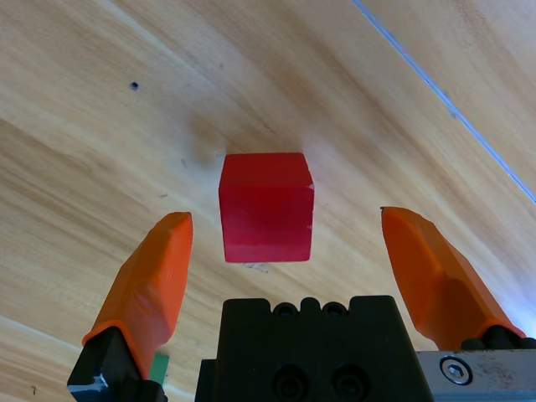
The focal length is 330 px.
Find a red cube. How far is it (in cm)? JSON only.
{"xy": [266, 188], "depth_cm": 13.5}
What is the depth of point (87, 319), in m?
0.229
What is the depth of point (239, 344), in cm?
7.0
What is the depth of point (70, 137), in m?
0.164
